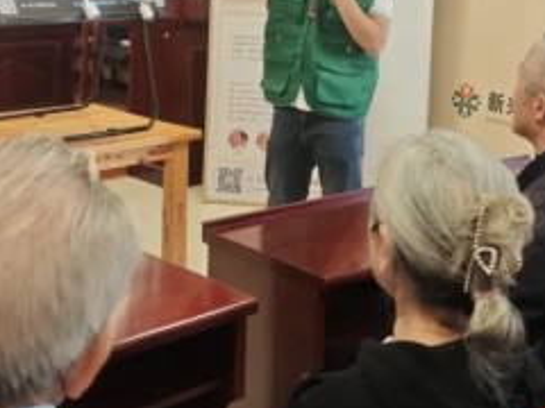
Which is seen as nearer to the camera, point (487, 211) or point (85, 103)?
point (487, 211)

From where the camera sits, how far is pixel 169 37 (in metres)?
5.13

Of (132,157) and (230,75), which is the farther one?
(230,75)

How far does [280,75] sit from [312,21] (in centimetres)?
19

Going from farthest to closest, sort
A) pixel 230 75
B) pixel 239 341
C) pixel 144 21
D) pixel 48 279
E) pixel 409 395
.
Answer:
1. pixel 230 75
2. pixel 144 21
3. pixel 239 341
4. pixel 409 395
5. pixel 48 279

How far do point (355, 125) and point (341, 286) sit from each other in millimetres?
1065

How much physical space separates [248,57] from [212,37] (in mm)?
209

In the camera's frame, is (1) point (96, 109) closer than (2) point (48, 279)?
No

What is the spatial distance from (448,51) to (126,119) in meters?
2.90

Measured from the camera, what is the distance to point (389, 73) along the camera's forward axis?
477 cm

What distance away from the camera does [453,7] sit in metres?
4.99

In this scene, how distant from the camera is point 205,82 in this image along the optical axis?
517cm

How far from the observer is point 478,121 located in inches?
197

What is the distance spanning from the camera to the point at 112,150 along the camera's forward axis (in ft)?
7.61

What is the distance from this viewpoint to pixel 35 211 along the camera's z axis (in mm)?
780

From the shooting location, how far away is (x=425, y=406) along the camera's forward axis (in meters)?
1.08

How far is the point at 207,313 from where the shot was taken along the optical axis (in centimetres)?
159

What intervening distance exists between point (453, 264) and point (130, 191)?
13.2 ft

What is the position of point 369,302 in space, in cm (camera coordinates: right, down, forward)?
(21, 21, 218)

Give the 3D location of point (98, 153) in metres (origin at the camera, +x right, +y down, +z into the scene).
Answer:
(-0.40, -0.12, 2.30)

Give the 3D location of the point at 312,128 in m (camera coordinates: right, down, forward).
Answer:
(0.12, -0.23, 2.94)

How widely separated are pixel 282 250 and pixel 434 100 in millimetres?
3361

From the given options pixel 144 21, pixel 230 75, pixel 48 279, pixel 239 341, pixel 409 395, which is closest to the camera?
pixel 48 279
